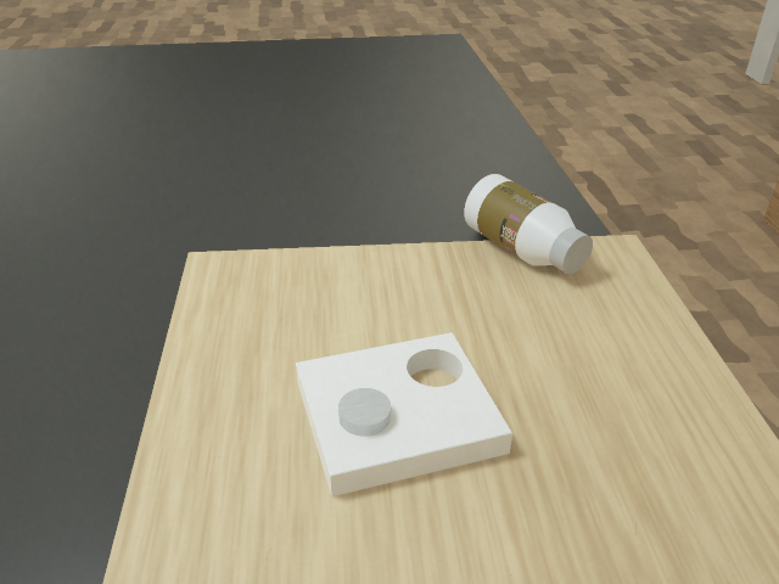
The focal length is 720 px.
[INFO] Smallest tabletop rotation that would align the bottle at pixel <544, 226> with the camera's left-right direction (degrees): 54
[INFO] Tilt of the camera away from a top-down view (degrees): 54
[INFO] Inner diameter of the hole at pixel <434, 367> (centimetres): 3.3
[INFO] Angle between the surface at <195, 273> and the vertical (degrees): 90
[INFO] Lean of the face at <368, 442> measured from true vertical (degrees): 88
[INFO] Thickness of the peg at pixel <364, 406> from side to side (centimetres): 2.8
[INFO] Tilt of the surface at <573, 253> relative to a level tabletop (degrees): 89
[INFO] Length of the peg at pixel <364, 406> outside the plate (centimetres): 0.8
